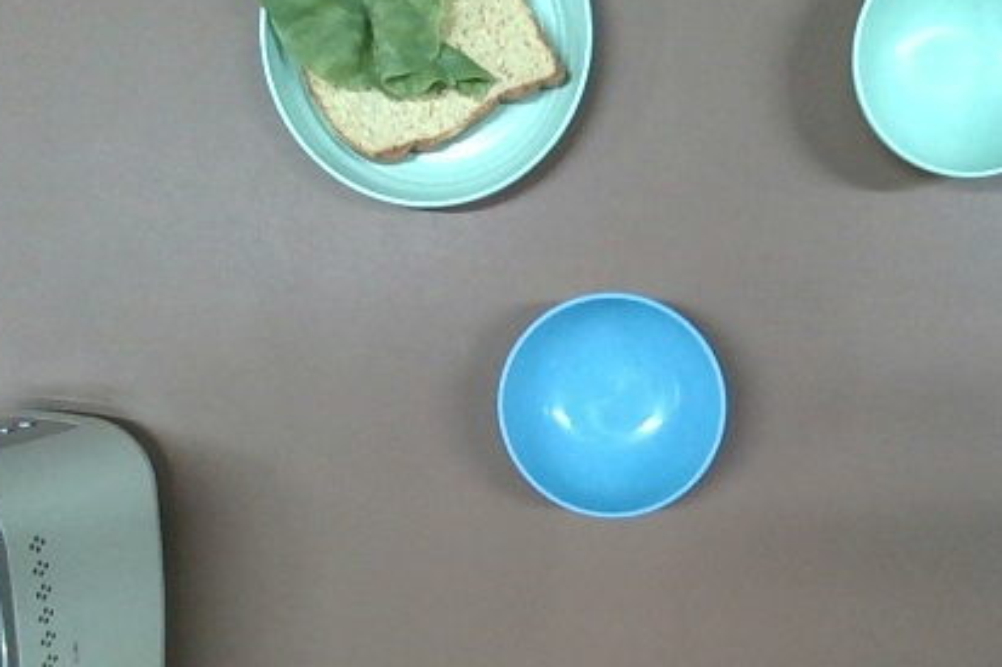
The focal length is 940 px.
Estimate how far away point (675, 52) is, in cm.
57.5
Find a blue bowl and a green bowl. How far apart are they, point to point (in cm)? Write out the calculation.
Blue bowl: at (610, 384), depth ≈ 60.1 cm
Green bowl: at (981, 23), depth ≈ 55.6 cm
Offset across the image ≈ 30.7 cm
Depth offset = 60.1 - 55.6 = 4.5 cm
Distance = √(offset across the image² + depth offset²) = √(30.7² + 4.5²) = 31.0 cm
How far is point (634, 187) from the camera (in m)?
0.591
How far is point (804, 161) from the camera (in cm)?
58.3
